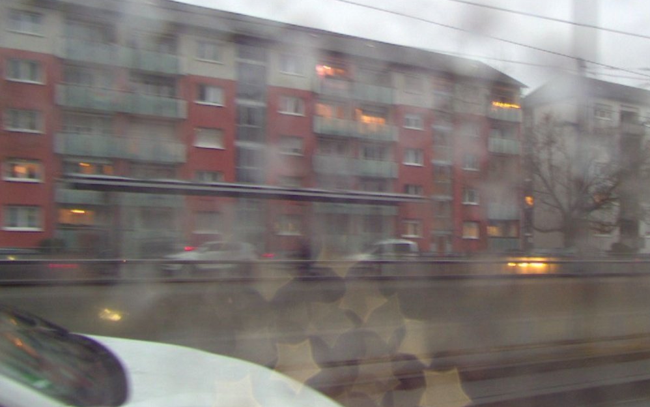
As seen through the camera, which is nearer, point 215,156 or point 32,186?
point 32,186

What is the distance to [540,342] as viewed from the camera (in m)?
6.63

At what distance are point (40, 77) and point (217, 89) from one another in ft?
33.7

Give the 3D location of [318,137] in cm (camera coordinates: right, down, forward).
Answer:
(-45, -455, 4637)

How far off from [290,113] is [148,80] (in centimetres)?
935

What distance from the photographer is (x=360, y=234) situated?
19.9 m

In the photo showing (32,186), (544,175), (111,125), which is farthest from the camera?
(544,175)

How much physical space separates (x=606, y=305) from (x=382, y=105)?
42.5m

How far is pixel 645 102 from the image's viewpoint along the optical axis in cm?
6258

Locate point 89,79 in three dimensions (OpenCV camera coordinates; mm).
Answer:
(-14078, -7149, 39684)

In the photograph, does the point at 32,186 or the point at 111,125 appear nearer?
the point at 32,186

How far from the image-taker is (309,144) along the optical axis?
147 feet

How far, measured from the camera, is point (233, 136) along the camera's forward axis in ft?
138

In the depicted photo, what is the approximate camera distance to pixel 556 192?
198 ft

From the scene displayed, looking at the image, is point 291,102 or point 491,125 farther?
point 491,125

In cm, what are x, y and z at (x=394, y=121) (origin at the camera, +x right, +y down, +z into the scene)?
(518, -584, 4784)

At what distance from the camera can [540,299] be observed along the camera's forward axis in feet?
21.4

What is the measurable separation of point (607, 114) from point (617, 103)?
7.58 ft

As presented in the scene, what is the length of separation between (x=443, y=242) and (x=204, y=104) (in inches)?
828

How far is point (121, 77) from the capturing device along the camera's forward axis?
3917cm

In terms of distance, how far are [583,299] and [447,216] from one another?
44406 mm

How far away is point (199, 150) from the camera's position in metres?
41.1

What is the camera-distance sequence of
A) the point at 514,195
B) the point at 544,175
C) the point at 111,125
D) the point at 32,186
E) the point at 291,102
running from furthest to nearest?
the point at 544,175
the point at 514,195
the point at 291,102
the point at 111,125
the point at 32,186
